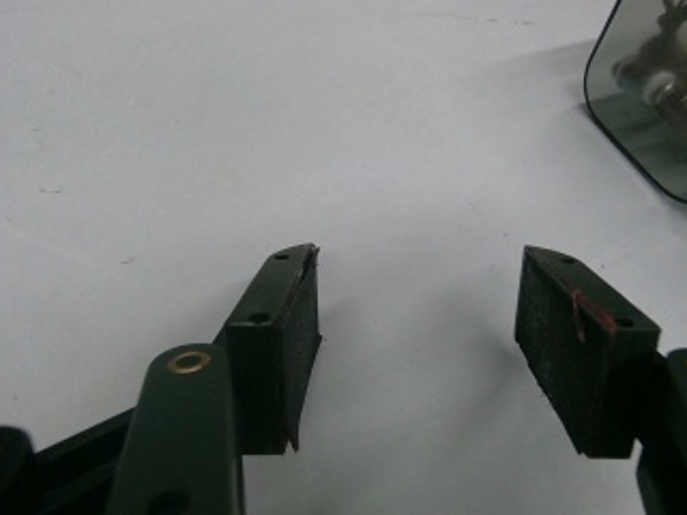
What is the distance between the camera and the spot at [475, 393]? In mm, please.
103 mm.
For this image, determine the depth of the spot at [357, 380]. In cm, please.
10.4 cm.
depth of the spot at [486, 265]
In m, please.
0.121 m.
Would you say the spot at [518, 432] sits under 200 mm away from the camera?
Yes.
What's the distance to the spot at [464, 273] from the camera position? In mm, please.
119 mm.
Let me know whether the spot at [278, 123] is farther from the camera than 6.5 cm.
Yes.
